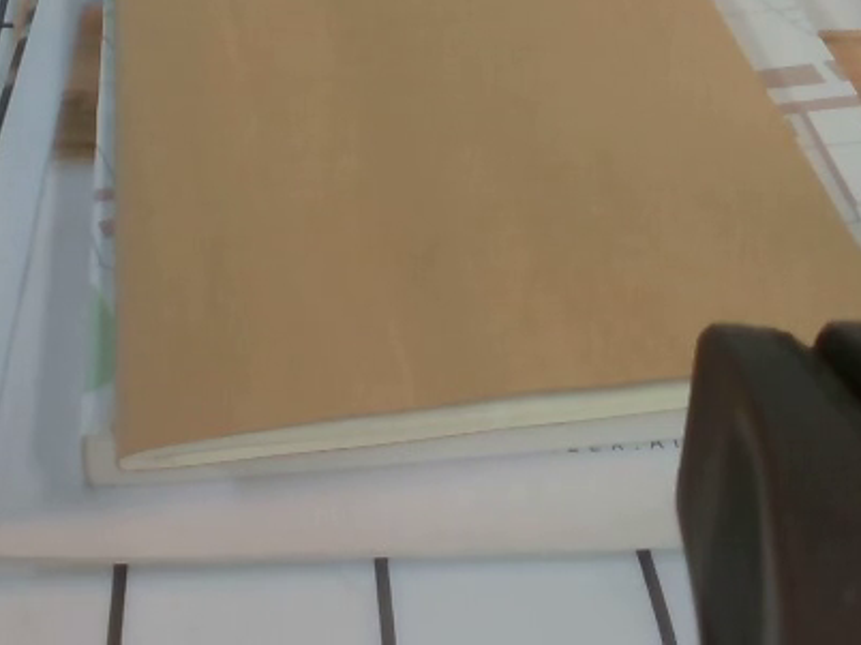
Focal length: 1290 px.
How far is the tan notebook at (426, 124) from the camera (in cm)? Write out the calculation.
True span ≈ 14.0 cm
Edges: (117, 162), (759, 84)
Apparent span = √((759 - 117)² + (162 - 84)²) = 647 px
Distance from the camera = focal length × true span / apparent span = 1290 × 14.0 / 647 = 27.9 cm
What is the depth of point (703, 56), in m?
0.291
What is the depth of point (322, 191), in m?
0.263
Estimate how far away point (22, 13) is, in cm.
37.2
